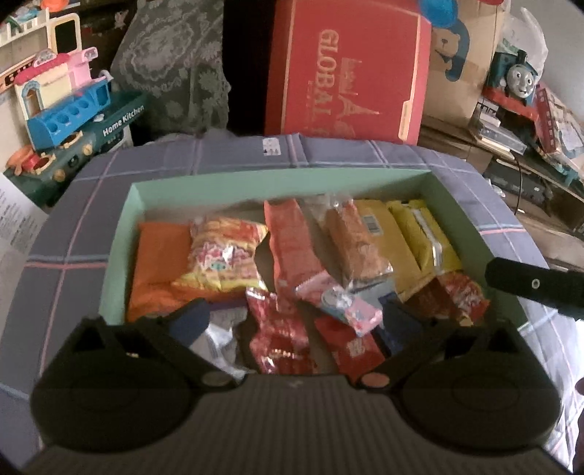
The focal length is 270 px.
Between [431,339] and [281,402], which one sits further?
[431,339]

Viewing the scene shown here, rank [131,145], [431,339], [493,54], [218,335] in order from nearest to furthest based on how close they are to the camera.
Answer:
[431,339] < [218,335] < [493,54] < [131,145]

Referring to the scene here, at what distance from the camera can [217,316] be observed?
20.3 centimetres

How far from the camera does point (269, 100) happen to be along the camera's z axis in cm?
51.9

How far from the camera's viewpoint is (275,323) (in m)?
0.205

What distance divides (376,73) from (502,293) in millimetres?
468

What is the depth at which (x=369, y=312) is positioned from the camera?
21.6 cm

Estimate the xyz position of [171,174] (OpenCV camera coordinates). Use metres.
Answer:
(-0.180, -0.089, 0.360)

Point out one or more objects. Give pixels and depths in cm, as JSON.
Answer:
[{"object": "checked cloth", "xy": [72, 219], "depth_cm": 28.3}, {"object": "silver wrapper", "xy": [218, 340], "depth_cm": 18.1}, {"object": "pink packet", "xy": [339, 303], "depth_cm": 21.7}]

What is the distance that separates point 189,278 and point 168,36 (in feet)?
2.998

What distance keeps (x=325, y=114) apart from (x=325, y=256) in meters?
0.357

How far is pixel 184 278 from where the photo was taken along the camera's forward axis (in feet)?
0.666

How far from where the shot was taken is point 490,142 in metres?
0.576

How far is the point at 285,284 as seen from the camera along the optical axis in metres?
0.249

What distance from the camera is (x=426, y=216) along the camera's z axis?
319 millimetres

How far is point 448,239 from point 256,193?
0.812ft

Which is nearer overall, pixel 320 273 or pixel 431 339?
pixel 431 339

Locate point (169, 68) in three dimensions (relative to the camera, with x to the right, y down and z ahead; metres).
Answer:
(-0.402, -0.534, 0.683)
